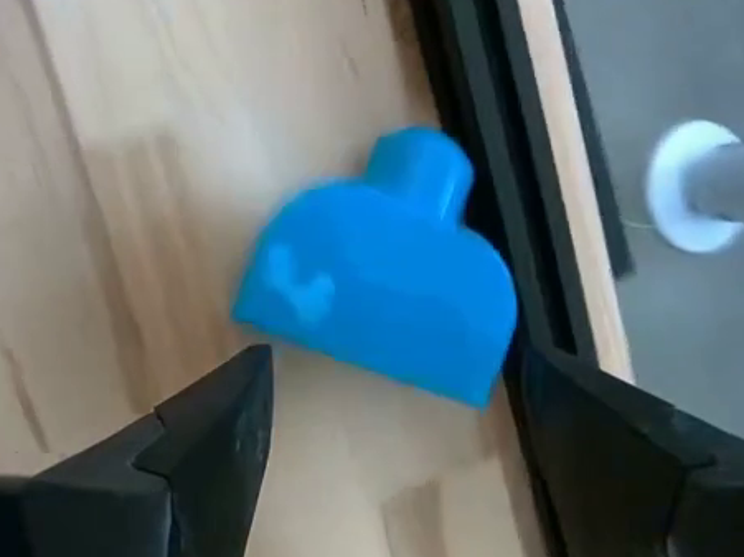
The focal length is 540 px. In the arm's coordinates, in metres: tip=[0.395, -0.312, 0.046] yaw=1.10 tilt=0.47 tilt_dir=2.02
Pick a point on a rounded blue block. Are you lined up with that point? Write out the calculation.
Rounded blue block: pixel (375, 300)
Going straight down, the gripper lands at: (383, 365)
Gap right in the image ≈ -0.003 m
Gap up in the image ≈ 0.014 m
Image right, in the arm's axes = (cos(yaw), sin(yaw)) = (cos(1.10), sin(1.10)) = (0.454, 0.891)
Image up, in the arm's axes = (-sin(yaw), cos(yaw)) = (-0.891, 0.454)
Move = gap right × image right + gap up × image up = -0.003 × (0.454, 0.891) + 0.014 × (-0.891, 0.454) = (-0.014, 0.004) m
Goal = tip + move = (0.395, -0.312) + (-0.014, 0.004) = (0.381, -0.308) m
Length of the move = √((-0.014)² + 0.004²) = 0.015 m
Lined up (within 0.02 m)? 0.015 < 0.02, so yes
